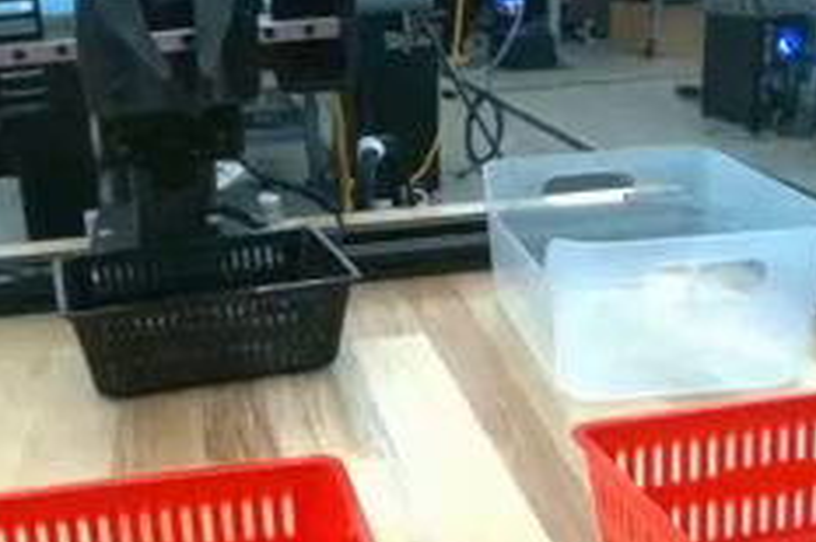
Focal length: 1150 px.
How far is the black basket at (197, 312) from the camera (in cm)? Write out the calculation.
Physical size ≈ 14.0 cm
Opposite edges: (79, 328), (347, 295)
Size in the image = √((347 - 79)² + (328 - 295)²) = 270 px
Depth = focal length × physical size / size in the image = 1150 × 14.0 / 270 = 59.6 cm
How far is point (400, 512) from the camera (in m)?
0.471
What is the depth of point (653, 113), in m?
4.302
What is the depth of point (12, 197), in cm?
131.0
